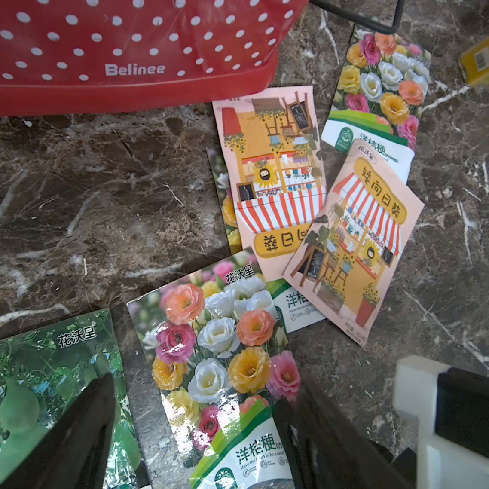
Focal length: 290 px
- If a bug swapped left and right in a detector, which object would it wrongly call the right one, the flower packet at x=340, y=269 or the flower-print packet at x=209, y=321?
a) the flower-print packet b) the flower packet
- a
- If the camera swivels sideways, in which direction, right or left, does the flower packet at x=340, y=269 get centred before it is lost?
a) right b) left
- a
